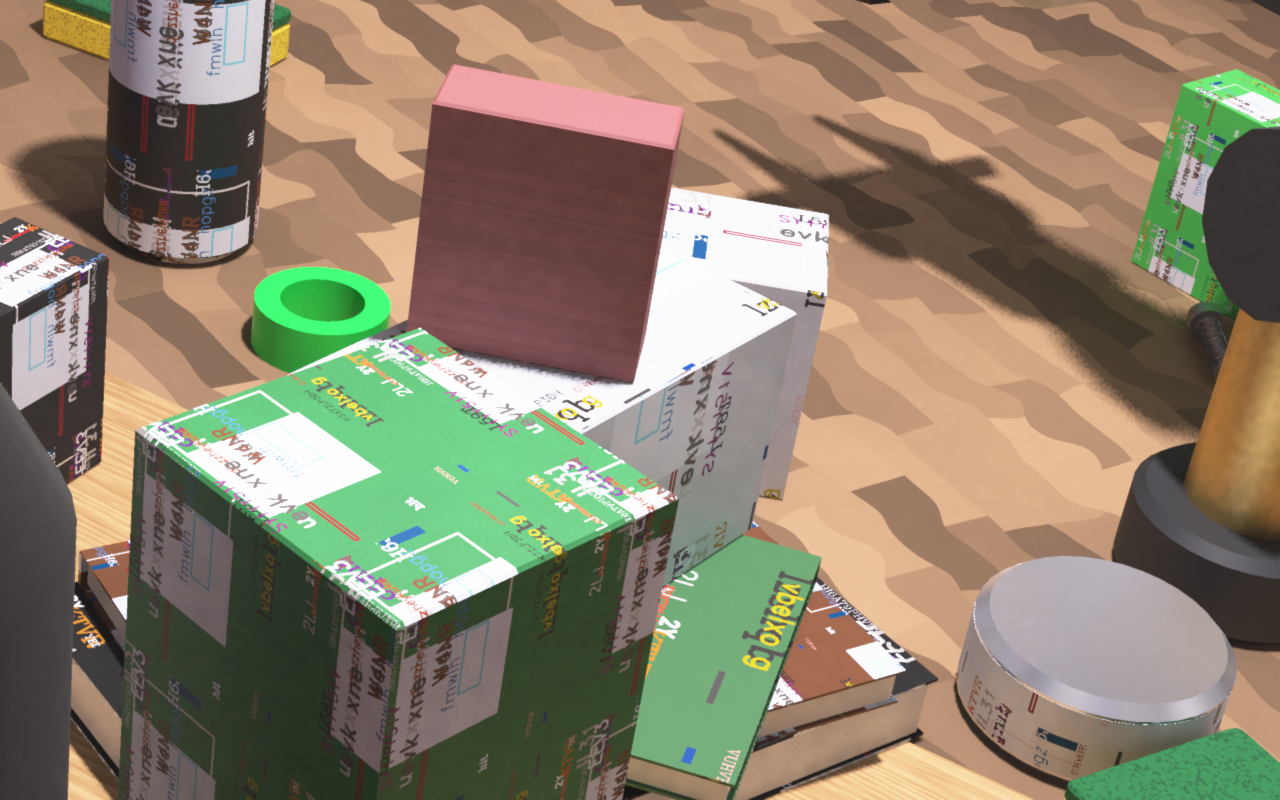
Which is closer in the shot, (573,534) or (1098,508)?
(573,534)

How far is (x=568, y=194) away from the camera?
0.638m

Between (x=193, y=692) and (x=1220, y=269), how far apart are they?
437 mm

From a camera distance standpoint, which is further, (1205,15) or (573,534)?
(1205,15)

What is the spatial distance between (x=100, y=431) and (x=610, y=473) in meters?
0.381

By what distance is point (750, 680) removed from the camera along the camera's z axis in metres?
0.691

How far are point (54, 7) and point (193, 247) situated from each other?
21.8cm

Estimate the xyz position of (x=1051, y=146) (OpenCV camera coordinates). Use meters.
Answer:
(0.201, -0.124, 1.169)

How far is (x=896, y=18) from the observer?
128.4cm

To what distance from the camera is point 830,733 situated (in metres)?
0.726

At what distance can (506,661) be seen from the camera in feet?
1.477

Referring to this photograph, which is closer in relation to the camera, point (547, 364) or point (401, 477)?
point (401, 477)

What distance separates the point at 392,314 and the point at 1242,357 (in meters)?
0.327

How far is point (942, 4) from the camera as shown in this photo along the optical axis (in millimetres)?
1312

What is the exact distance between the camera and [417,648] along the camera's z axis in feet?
1.400

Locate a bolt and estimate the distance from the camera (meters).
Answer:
(1209, 332), 1.001 meters

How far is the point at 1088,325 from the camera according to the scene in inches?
39.96

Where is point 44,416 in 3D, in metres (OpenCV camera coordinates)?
(-0.193, 0.005, 0.776)
